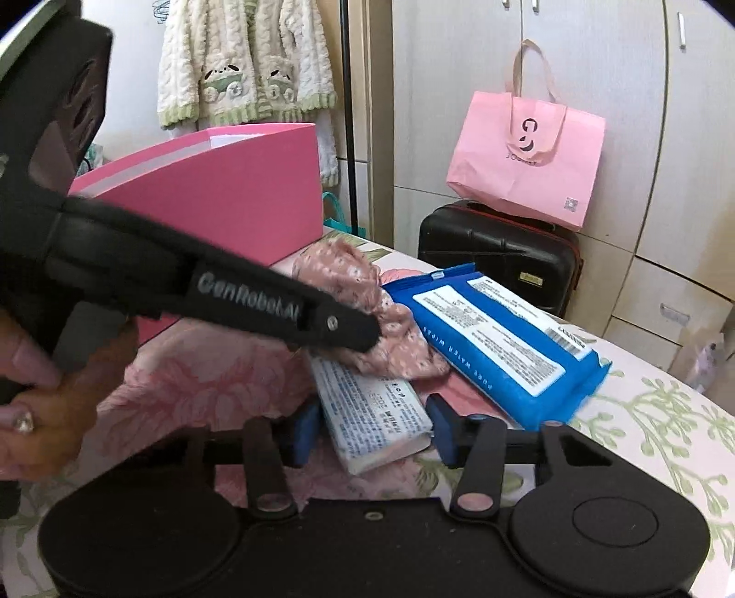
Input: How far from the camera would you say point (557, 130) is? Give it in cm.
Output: It's about 53.8 centimeters away.
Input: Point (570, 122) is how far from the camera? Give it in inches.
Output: Approximately 20.4 inches.
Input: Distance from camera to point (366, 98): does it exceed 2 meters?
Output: No.
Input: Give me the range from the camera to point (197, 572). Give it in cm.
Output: Point (197, 572) sits about 3.7 centimeters away.
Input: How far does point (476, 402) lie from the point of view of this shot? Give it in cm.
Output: The camera is 16.6 centimeters from point (476, 402).
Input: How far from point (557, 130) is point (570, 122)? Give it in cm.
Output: Roughly 3.6 centimeters.
